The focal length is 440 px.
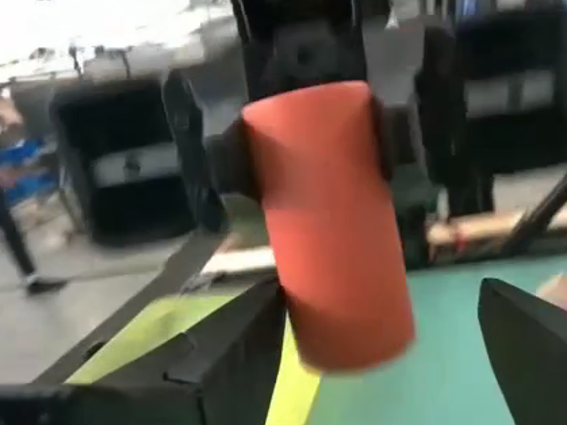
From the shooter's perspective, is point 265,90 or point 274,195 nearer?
point 274,195

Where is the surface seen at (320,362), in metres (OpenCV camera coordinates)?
(0.008, 0.034, 0.098)

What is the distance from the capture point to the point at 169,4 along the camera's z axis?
499.8 cm

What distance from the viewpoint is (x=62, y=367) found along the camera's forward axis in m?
2.42

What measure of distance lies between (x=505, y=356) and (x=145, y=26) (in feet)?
18.36

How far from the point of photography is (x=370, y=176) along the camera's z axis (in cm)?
9.4

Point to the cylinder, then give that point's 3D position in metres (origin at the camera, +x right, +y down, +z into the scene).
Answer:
[328,230], at (0.010, 0.004, 0.094)

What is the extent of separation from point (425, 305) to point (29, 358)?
273.0 cm

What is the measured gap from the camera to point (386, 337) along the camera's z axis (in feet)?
0.32

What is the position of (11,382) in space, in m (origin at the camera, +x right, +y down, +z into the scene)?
(-1.378, 0.873, 2.429)

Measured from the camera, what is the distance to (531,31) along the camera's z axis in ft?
0.48

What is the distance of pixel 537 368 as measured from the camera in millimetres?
74

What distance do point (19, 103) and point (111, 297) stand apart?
89.29 inches

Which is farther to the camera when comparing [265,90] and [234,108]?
[265,90]

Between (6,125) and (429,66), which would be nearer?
(429,66)

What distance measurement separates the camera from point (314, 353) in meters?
0.10

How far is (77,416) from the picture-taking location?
38mm

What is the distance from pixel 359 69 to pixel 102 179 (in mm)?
105
